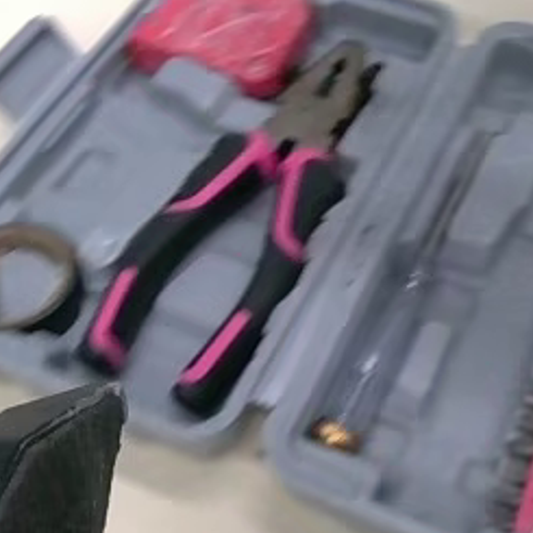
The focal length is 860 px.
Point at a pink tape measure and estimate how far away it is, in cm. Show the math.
Location: (227, 25)
Edge pixels: (155, 8), (310, 43)
Apparent span = sqrt((310 - 155)^2 + (43 - 8)^2) = 159 px
Physical span ≈ 6.1 cm
Depth = focal length * physical span / apparent span = 860 * 6.1 / 159 = 33.0 cm
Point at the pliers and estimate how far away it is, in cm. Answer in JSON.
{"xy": [222, 209], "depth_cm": 27.9}
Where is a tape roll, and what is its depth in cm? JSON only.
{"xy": [9, 277], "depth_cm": 26.7}
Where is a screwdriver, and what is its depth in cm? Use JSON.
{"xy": [418, 277], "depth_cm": 26.3}
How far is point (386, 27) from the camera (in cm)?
32.8
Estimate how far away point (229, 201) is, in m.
0.28
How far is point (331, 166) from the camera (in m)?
0.28
